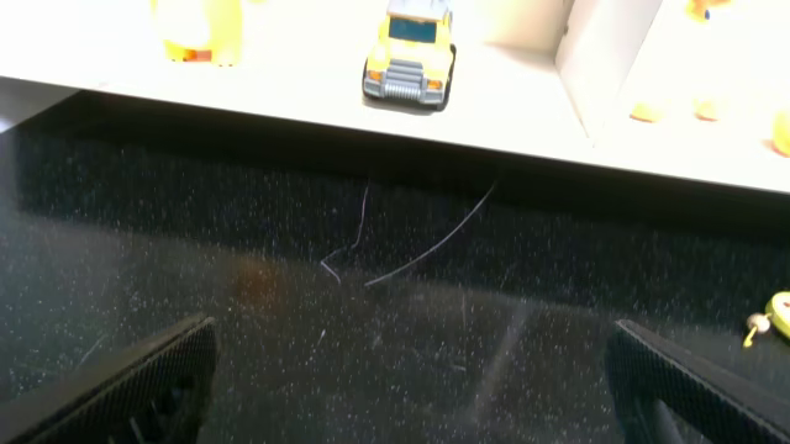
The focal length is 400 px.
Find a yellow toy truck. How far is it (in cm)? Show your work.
Pixel: (410, 63)
Opposite edges: (376, 44), (454, 57)
Span in the image = √((454 - 376)² + (57 - 44)²) = 79 px
Real span ≈ 5.3 cm
Distance from the camera = focal length · real span / span in the image = 400 · 5.3 / 79 = 26.8 cm
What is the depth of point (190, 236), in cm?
30.9
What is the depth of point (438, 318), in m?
0.269
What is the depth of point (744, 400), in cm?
5.9
